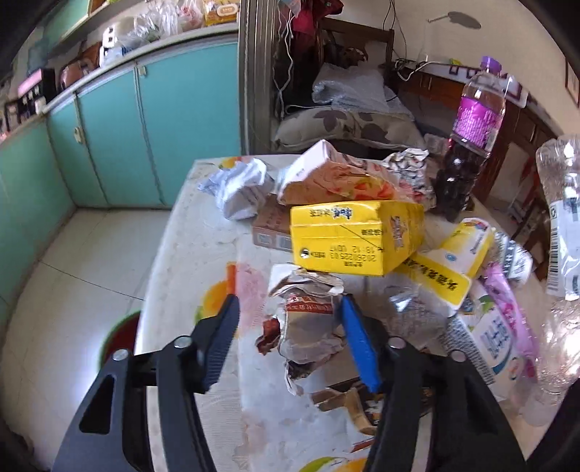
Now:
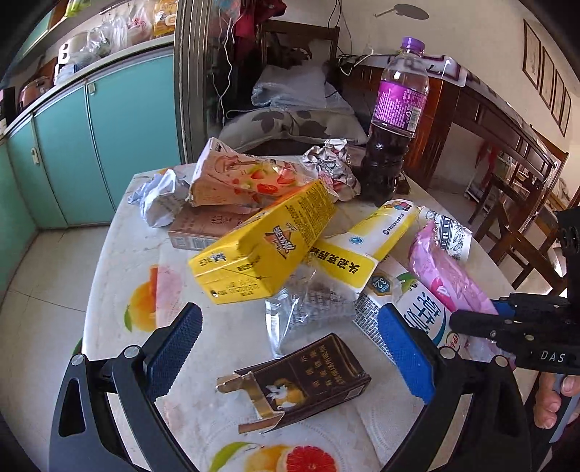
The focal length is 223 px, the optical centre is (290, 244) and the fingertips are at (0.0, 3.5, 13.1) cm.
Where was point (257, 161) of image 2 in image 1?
[366, 174]
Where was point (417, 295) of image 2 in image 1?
[493, 318]
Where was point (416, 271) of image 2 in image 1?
[492, 293]
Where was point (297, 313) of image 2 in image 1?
[402, 323]
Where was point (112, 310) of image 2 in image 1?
[178, 307]
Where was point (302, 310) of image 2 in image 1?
[406, 321]
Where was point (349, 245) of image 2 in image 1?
[446, 262]
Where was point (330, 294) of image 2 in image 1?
[429, 308]
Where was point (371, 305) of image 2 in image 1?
[456, 324]
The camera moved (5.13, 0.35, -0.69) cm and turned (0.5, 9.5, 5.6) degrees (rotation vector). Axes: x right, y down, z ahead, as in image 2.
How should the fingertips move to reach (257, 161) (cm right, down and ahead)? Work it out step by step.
Match in image 1: (366, 174)
Lens distortion: too large to triangulate
Estimated depth ≈ 19.9 cm
Right of the camera ≈ -3.1 cm
Down from the camera ≈ -7.8 cm
From the fingertips = (right, down, depth) - fingertips = (-3.1, -7.8, 19.9) - (0.0, 3.5, 13.1) = (-3.1, -11.3, 6.8) cm
Between the fingers? no
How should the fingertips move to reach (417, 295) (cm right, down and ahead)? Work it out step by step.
Match in image 1: (493, 318)
Lens distortion: too large to triangulate
Estimated depth ≈ 14.8 cm
Right of the camera ≈ 9.7 cm
Down from the camera ≈ 3.9 cm
From the fingertips = (right, down, depth) - fingertips = (9.7, 3.9, 14.8) - (0.0, 3.5, 13.1) = (9.7, 0.4, 1.7) cm
Between the fingers? no
